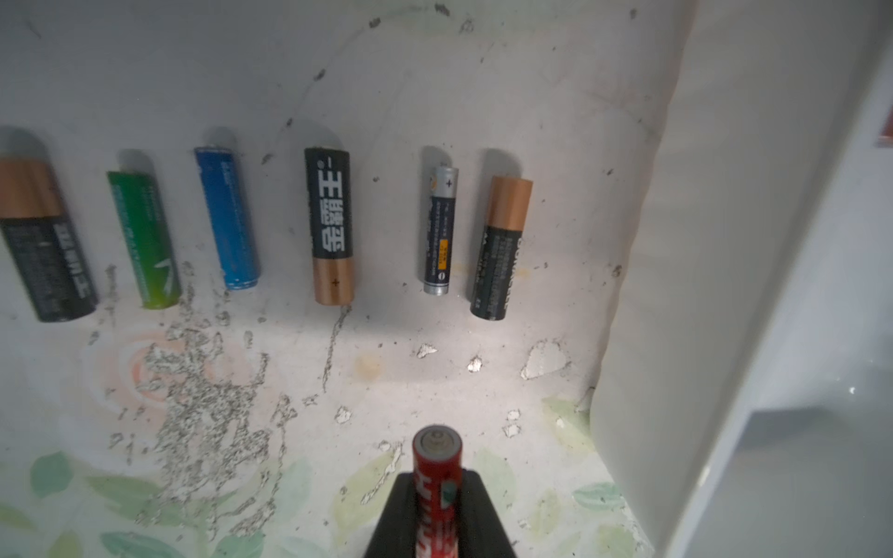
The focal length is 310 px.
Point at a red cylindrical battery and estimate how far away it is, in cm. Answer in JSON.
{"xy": [435, 442], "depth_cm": 8.6}
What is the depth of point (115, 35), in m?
0.10
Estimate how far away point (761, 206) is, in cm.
7.0
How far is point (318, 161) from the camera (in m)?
0.10
